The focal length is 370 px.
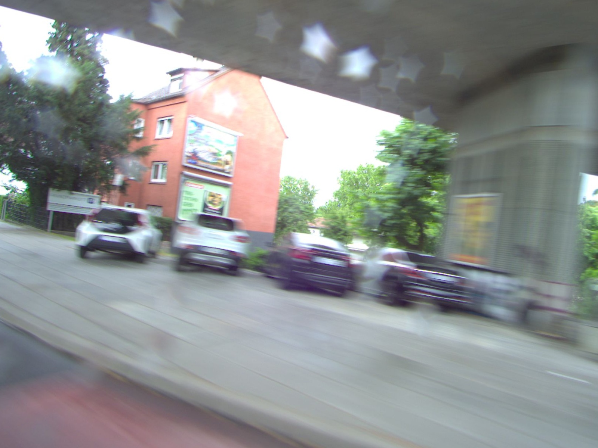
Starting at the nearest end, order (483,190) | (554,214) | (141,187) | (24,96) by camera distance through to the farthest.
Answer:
(554,214) < (483,190) < (24,96) < (141,187)

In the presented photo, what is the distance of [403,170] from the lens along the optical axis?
2410 cm

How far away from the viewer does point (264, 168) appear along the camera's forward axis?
27622 millimetres

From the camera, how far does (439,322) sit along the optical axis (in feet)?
25.7

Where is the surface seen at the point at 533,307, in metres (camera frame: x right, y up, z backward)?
(5.36, -1.84, -8.30)

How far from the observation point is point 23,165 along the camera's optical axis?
1666 centimetres

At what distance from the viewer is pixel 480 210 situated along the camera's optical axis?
977 cm

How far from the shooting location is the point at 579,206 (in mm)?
8345

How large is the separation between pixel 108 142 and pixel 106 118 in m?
1.22

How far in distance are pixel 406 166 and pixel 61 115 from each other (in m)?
18.4

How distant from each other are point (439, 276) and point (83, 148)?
1627cm

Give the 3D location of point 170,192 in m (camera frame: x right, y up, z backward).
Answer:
(-7.96, 1.90, -23.01)

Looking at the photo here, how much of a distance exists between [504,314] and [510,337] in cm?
163

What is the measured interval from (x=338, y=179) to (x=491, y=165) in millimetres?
70030

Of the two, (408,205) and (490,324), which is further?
(408,205)

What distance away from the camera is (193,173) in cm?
2320

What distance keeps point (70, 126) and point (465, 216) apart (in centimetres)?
1720

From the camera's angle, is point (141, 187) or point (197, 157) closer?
point (197, 157)

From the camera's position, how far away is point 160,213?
77.9 ft

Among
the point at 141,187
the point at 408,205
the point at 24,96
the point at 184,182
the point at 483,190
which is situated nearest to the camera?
the point at 483,190

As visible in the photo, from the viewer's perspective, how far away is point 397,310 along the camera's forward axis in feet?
28.7

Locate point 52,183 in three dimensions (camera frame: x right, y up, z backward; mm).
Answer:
(-11832, 1851, -17984)

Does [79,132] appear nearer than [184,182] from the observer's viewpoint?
Yes
